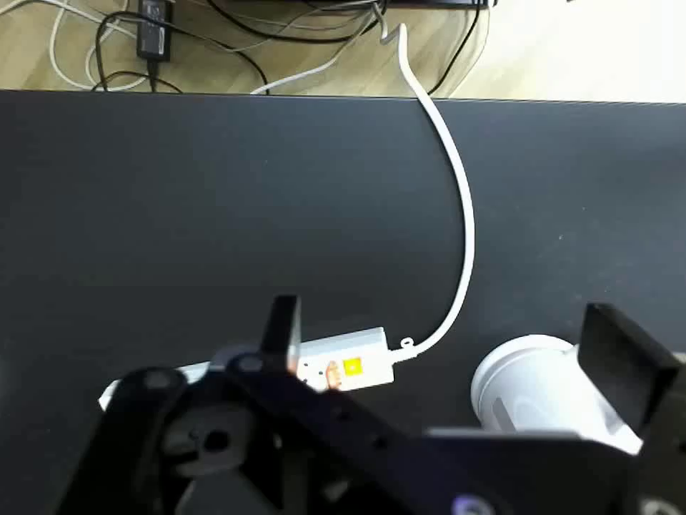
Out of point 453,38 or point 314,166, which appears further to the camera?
point 453,38

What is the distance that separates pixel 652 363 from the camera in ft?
0.413

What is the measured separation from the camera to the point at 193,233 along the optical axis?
55.1cm

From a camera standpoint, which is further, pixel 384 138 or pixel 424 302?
pixel 424 302

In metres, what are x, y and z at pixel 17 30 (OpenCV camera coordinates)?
(-0.873, -0.609, 1.414)

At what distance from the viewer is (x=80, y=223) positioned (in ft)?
1.799

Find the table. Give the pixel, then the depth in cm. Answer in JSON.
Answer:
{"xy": [171, 207], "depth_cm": 54.2}

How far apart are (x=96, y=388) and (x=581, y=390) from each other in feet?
1.715

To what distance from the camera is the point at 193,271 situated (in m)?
0.564

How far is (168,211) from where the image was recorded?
0.544m

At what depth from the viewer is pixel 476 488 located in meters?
0.073

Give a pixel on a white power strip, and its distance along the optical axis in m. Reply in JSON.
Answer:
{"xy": [374, 357], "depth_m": 0.557}

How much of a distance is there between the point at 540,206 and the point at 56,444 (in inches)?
24.59

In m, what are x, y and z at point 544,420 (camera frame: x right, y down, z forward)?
(0.180, 0.145, 0.466)

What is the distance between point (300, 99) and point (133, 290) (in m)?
0.273

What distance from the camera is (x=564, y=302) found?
570 mm

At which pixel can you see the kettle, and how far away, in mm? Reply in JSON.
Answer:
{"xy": [538, 393], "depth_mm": 497}

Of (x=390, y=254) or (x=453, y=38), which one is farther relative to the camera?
(x=453, y=38)

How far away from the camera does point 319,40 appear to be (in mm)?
1395

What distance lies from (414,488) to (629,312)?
0.585 metres
